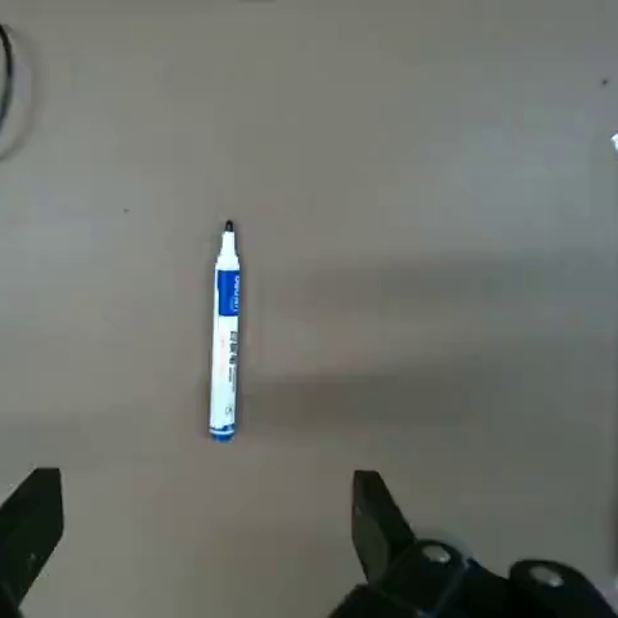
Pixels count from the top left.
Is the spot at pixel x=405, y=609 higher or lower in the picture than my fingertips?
lower
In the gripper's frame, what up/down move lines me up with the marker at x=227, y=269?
up by 5.9 centimetres
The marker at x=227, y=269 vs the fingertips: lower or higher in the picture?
higher
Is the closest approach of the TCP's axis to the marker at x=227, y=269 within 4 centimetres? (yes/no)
no
